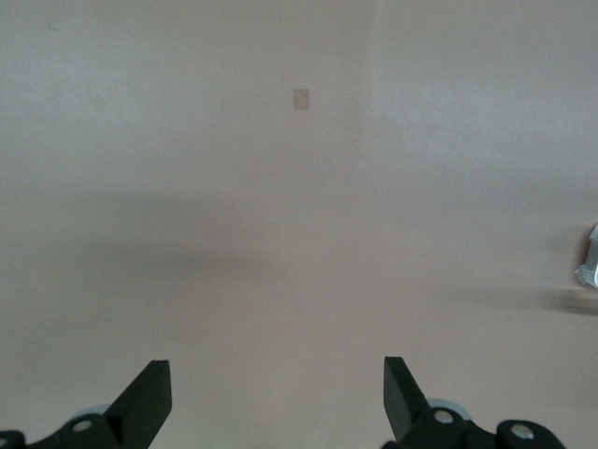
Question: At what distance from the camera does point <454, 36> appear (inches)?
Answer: ~20.2 inches

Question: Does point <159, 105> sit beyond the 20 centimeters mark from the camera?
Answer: Yes

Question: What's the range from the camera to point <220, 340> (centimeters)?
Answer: ~60.9 centimeters

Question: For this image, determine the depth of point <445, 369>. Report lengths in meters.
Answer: ~0.615 meters

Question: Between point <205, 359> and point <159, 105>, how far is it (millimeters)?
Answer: ~417 millimeters

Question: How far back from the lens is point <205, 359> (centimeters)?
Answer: ~61.6 centimeters

